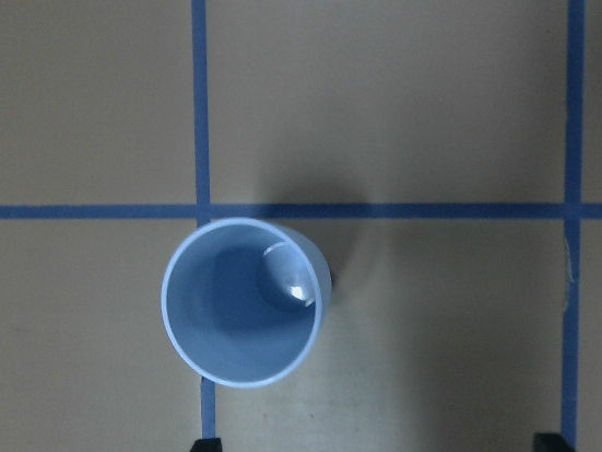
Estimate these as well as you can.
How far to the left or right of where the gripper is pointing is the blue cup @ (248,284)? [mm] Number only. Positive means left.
+71
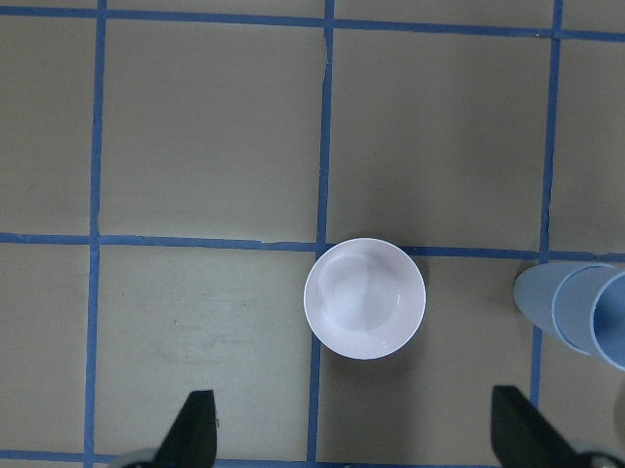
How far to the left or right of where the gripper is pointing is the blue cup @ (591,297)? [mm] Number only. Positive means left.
-196
